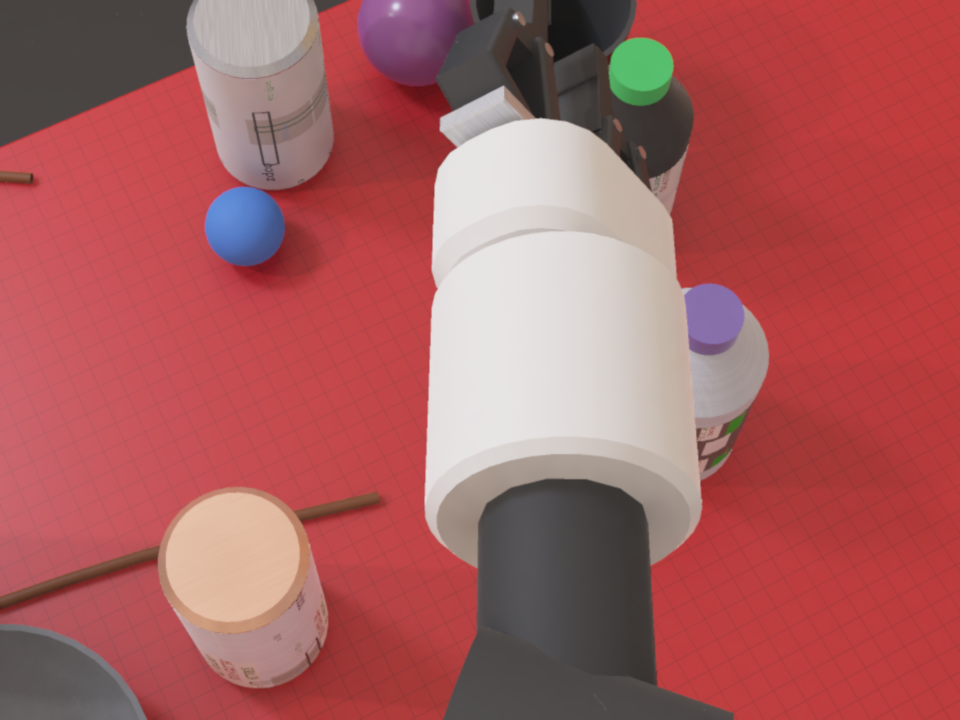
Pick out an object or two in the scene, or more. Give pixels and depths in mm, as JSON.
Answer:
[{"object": "can", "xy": [245, 586], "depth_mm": 704}]

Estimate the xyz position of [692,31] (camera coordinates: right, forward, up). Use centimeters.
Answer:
(12.5, 96.4, 19.4)

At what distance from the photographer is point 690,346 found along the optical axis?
74.0cm

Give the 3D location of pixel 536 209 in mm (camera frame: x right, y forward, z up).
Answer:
(15, 435, 40)

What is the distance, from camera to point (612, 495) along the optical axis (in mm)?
404

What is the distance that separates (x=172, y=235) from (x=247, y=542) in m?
0.254

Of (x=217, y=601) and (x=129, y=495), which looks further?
(x=129, y=495)

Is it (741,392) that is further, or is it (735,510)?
(735,510)

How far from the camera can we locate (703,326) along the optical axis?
0.734 m

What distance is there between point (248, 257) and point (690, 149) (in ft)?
0.851

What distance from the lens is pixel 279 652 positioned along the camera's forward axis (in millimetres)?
751

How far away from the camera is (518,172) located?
44.3cm

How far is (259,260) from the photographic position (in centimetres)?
87.9

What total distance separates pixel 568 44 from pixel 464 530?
56.0 cm

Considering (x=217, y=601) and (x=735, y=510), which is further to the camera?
(x=735, y=510)

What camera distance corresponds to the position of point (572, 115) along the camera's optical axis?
52.6 cm

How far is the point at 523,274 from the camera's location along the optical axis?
426mm

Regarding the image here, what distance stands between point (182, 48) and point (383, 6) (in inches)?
42.12
